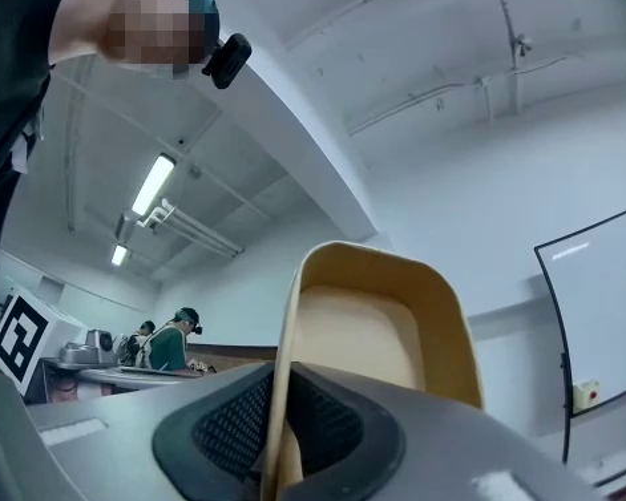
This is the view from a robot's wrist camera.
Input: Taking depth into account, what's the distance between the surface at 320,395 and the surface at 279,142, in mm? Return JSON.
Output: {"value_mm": 1012}
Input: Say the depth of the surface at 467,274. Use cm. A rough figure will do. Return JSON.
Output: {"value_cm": 113}
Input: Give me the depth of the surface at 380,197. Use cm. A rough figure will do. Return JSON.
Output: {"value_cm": 180}
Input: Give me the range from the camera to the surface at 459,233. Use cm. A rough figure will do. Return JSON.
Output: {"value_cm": 127}
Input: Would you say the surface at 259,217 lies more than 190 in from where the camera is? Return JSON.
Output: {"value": false}
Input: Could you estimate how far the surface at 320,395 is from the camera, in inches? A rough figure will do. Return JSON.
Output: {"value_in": 3}
